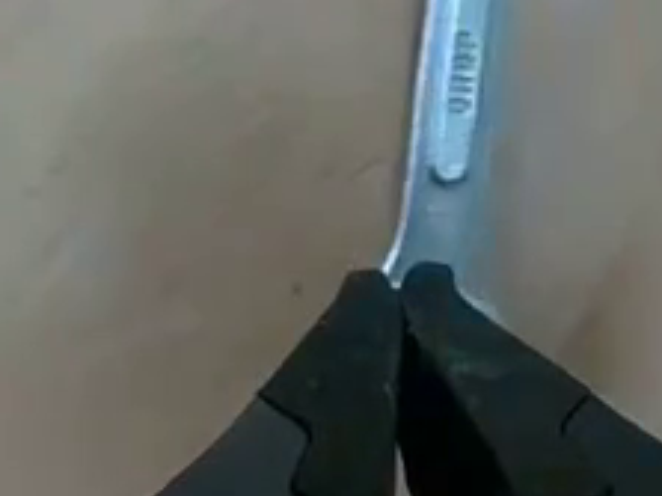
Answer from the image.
How far does the surface at column 48, row 271 lie from the point of view of this shot? No need to be exact.
The depth of the surface at column 48, row 271 is 0.12 metres.
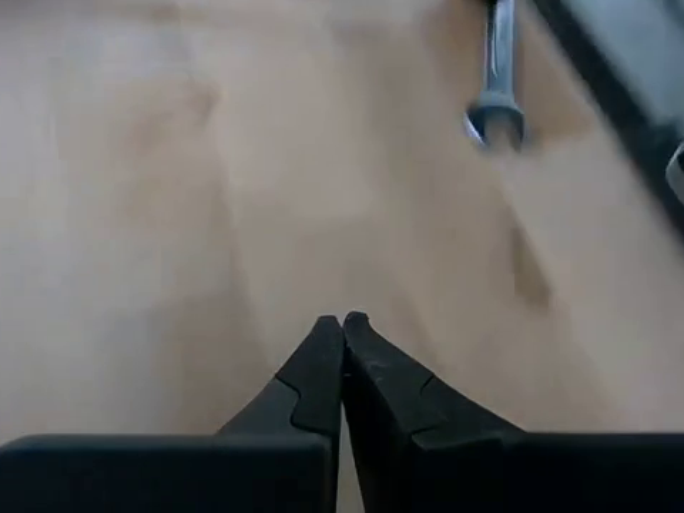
How far does the silver wrench at column 495, row 86 lie from the point of view of this shot? No need to be exact.
The depth of the silver wrench at column 495, row 86 is 0.17 metres.
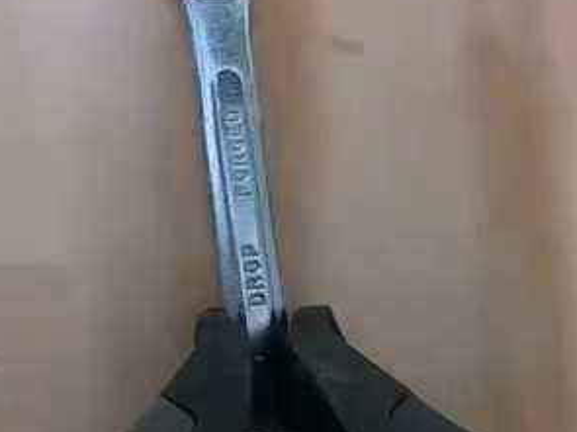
How far does the surface at column 486, row 423 lie from the point of view of this shot? No need to be exact.
The depth of the surface at column 486, row 423 is 0.10 metres.
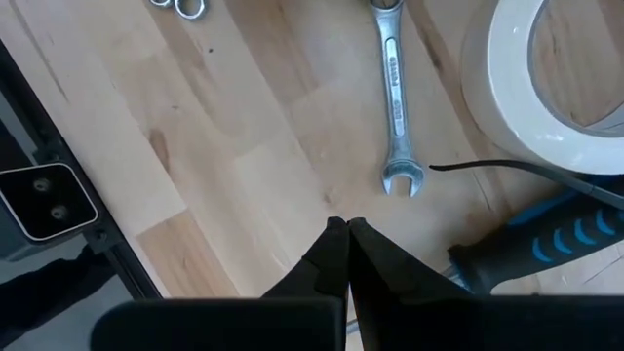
How far does the blue-handled screwdriver at column 531, row 255 lie from the point of view of this shot? No need to be exact.
The depth of the blue-handled screwdriver at column 531, row 255 is 0.16 metres.
